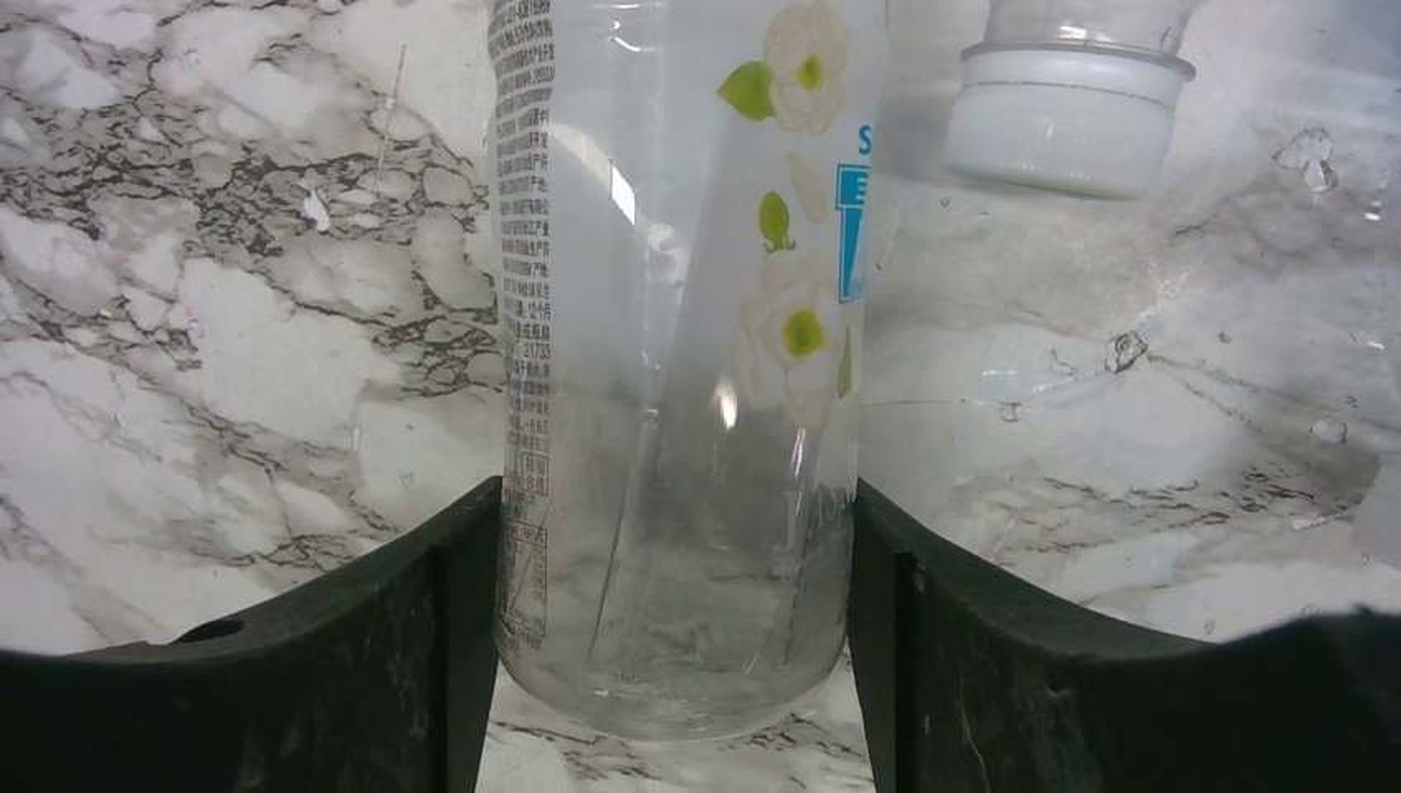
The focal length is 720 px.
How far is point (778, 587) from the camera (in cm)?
10.8
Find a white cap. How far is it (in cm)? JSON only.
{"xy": [1063, 108], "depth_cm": 10.4}
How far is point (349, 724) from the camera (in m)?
0.07
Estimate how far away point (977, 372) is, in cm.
15.1
